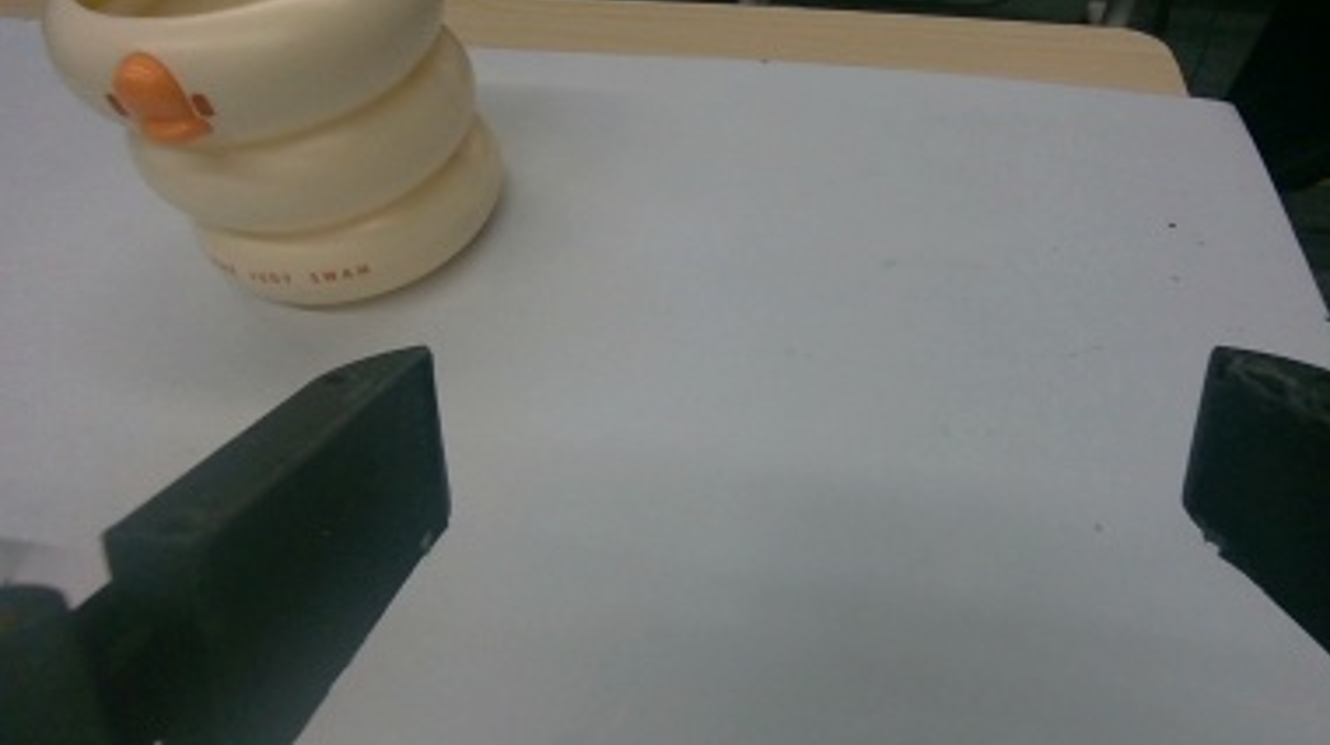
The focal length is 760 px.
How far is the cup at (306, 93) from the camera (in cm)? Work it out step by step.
True span ≈ 9.4 cm
Endpoints: (133, 154), (457, 42)
Apparent span = √((457 − 133)² + (154 − 42)²) = 343 px
Depth = focal length × true span / apparent span = 760 × 9.4 / 343 = 20.8 cm
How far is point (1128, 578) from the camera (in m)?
0.19
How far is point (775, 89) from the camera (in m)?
0.33
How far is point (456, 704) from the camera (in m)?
0.17
